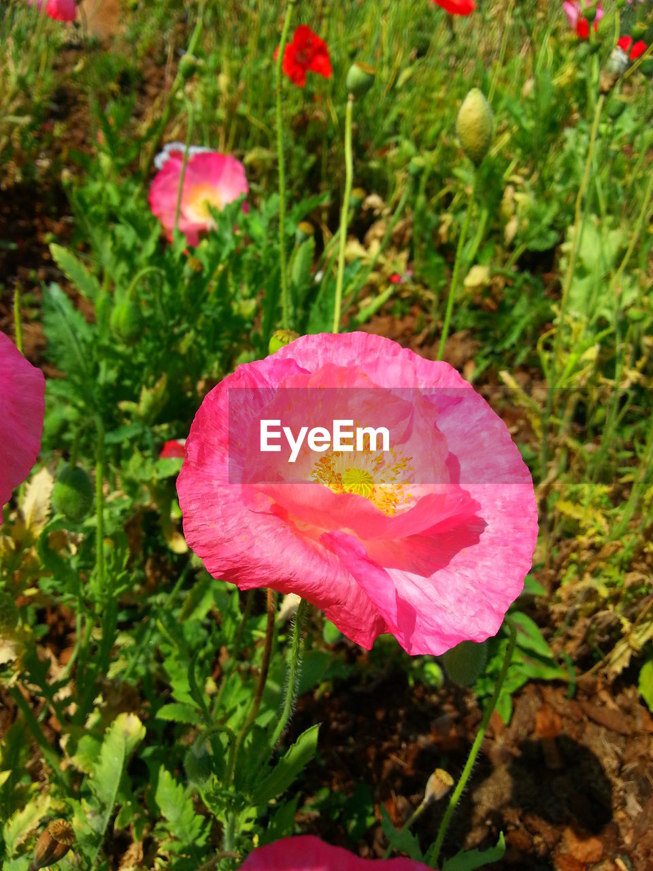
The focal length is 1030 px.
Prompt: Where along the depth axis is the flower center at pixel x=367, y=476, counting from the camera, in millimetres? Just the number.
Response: 226

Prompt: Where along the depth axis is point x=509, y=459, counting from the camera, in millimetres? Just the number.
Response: 215

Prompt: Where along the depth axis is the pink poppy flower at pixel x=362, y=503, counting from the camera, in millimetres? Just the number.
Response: 190

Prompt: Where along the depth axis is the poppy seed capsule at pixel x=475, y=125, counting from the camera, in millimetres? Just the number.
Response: 301

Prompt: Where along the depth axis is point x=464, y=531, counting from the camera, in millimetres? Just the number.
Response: 206

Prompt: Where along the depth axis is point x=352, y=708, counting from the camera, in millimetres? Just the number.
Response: 357

